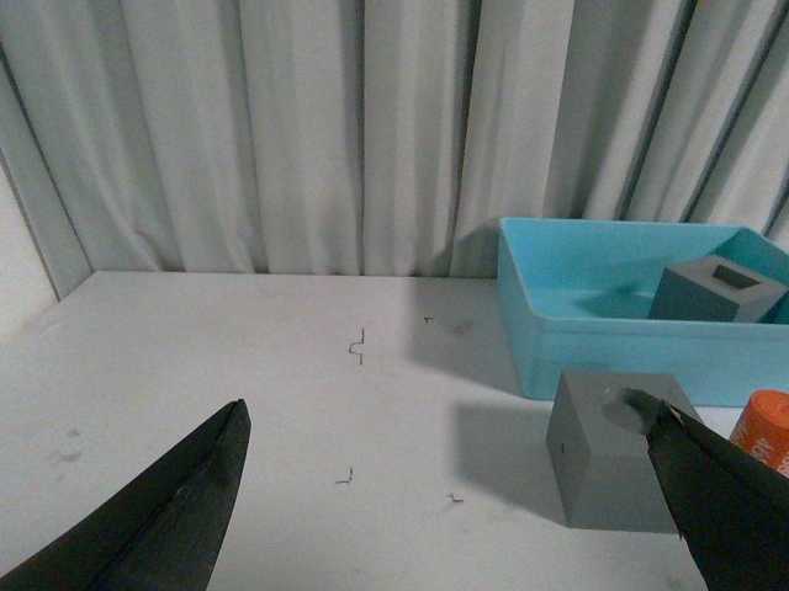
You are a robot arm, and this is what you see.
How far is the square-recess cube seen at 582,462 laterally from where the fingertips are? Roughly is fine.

right: 0.12m

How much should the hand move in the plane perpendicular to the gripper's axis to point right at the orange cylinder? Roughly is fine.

right: 0.26m, down: 0.19m

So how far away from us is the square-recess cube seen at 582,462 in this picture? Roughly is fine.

about 0.34m

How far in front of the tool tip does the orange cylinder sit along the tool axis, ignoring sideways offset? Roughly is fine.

about 0.18m

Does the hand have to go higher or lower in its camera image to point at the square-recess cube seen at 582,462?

down

